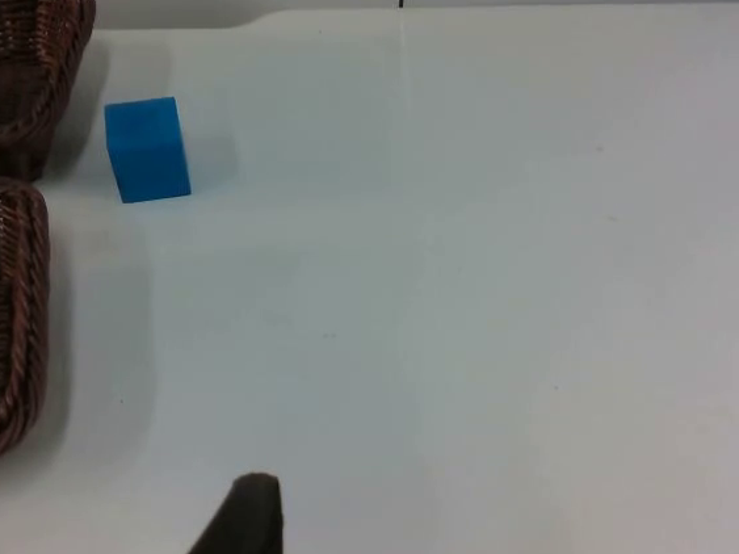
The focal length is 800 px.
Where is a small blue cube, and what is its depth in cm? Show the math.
Position in the image: (145, 149)
Edges: (138, 101), (153, 198)
Span in pixels = √((153 - 138)² + (198 - 101)²) = 98 px
Real span ≈ 6.7 cm
Depth = focal length · real span / span in pixels = 800 · 6.7 / 98 = 54.7 cm
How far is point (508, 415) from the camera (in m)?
0.447
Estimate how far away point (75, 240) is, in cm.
54.1
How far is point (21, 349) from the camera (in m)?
0.407
